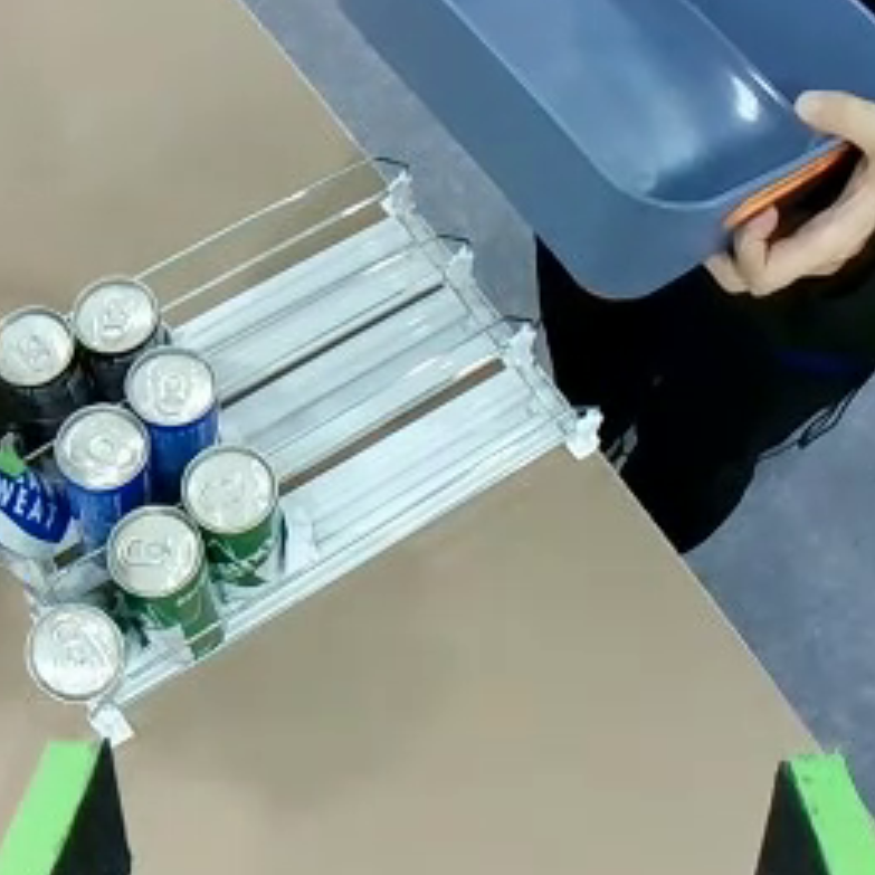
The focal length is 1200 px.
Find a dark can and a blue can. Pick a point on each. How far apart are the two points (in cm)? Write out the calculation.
Dark can: at (102, 447), depth ≈ 64.4 cm
Blue can: at (28, 531), depth ≈ 65.2 cm
Gap in the image plane ≈ 6.6 cm
Depth gap = 65.2 - 64.4 = 0.8 cm
Distance = √(gap in the image plane² + depth gap²) = √(6.6² + 0.8²) = 6.6 cm
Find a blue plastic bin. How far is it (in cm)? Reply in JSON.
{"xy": [601, 18], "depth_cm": 65.0}
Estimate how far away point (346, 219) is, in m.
0.877
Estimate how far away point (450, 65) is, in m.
0.571
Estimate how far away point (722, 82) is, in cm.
63.2
